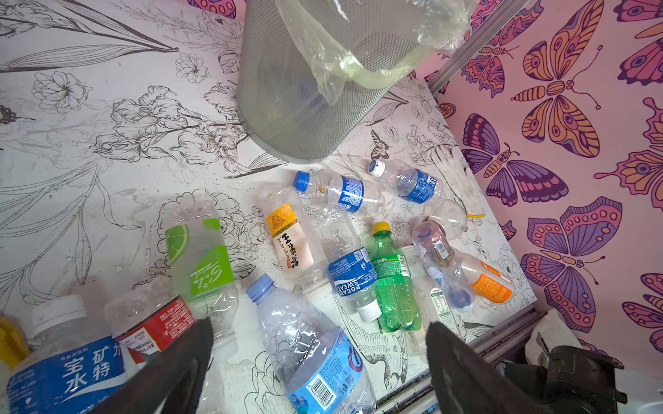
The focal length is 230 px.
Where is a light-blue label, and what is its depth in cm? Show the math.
Pixel: (353, 273)
Edge pixels: (333, 281), (372, 264)
Size in the image = √((372 - 333)² + (281 - 264)²) = 43 px
Actual size ≈ 6.0 cm
Depth = focal length · actual size / size in the image = 230 · 6.0 / 43 = 32.1 cm
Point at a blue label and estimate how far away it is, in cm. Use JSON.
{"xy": [420, 196], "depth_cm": 48.7}
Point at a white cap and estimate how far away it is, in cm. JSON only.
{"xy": [63, 309], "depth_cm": 19.6}
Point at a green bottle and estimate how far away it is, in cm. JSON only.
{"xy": [399, 308], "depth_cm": 33.4}
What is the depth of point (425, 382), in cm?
36.5
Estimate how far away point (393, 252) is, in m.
0.37
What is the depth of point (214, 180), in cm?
34.8
